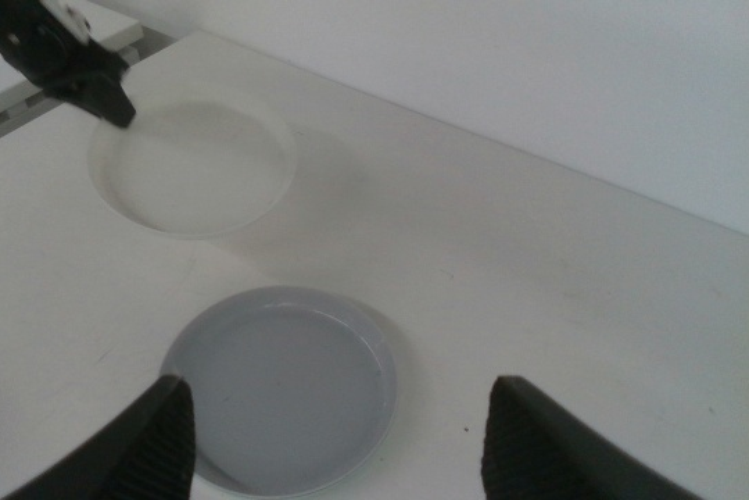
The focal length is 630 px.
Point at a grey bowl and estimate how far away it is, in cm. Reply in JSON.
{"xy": [280, 353], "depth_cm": 51.6}
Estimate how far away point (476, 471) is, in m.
0.447
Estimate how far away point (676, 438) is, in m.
0.460
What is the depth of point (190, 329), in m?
0.524
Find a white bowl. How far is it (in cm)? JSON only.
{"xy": [199, 165], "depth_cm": 59.8}
